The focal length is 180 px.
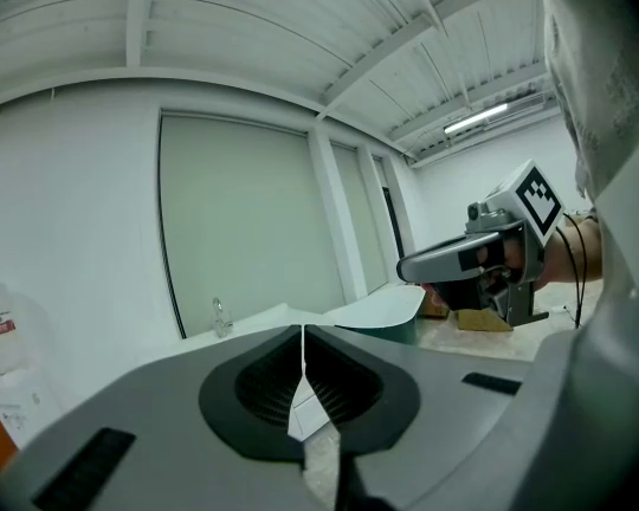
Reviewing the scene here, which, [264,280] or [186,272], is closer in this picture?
[186,272]

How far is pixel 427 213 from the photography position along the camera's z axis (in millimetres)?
4076

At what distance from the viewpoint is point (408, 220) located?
3118 mm

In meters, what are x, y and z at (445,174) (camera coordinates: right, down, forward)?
(3.081, -1.888, 3.620)

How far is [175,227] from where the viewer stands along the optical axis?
0.991 meters

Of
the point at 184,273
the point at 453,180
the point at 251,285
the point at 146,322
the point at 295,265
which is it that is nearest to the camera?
the point at 146,322

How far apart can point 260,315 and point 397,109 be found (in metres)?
3.240

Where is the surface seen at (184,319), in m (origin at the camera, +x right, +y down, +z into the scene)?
(-0.890, 0.450, 0.975)

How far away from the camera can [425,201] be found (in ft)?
13.333

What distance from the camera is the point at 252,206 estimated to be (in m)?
1.397

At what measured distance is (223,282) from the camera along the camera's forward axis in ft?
3.890

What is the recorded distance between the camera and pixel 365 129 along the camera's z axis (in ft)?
7.494

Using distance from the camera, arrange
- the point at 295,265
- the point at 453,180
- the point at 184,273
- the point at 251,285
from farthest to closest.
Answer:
the point at 453,180, the point at 295,265, the point at 251,285, the point at 184,273

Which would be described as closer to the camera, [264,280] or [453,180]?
[264,280]

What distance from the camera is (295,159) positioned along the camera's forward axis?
177.0 centimetres

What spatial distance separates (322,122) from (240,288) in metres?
2.107

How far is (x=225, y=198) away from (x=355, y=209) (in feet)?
5.485

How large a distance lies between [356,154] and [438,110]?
1.626m

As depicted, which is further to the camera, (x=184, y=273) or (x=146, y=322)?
(x=184, y=273)

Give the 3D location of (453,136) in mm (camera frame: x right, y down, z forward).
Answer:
(3157, -2642, 3103)

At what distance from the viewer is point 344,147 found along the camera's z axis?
243.2 cm

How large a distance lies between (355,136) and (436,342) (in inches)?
111.85

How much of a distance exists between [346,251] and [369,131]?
199.4 cm
